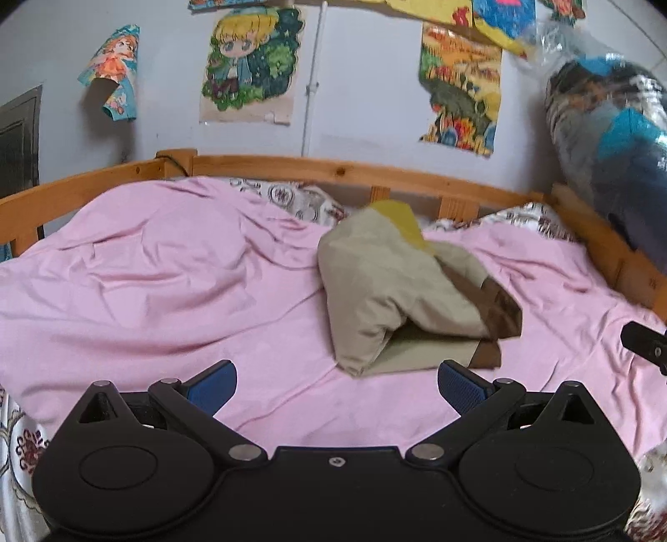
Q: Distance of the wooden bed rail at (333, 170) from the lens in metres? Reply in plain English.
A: The wooden bed rail at (333, 170) appears at a camera distance of 0.752 m.
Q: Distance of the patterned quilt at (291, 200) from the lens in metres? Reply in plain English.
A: The patterned quilt at (291, 200) appears at a camera distance of 0.698 m.
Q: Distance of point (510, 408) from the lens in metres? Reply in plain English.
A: Point (510, 408) appears at a camera distance of 0.074 m.
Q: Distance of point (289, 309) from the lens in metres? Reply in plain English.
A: Point (289, 309) appears at a camera distance of 0.465 m.
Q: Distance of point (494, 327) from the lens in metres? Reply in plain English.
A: Point (494, 327) appears at a camera distance of 0.359 m.
